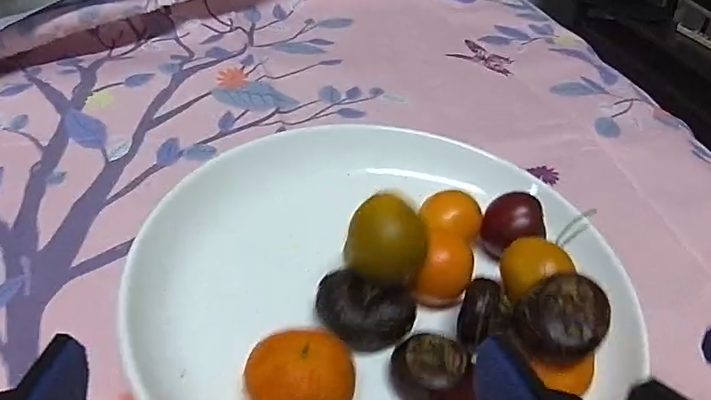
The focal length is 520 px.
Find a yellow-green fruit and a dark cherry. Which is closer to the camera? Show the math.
Yellow-green fruit: pixel (388, 235), depth ≈ 21.7 cm
Dark cherry: pixel (514, 215), depth ≈ 25.3 cm
Depths: 21.7 < 25.3
Closer: yellow-green fruit
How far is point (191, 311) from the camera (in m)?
0.237
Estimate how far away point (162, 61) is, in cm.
43.3
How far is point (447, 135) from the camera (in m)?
0.371
